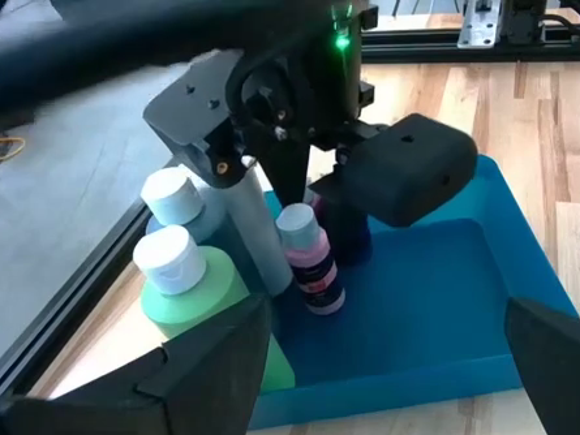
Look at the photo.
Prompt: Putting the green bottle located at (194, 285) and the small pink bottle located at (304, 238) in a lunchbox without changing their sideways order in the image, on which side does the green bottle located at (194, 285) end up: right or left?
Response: left

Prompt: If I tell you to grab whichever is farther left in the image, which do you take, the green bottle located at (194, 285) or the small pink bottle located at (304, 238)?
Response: the green bottle

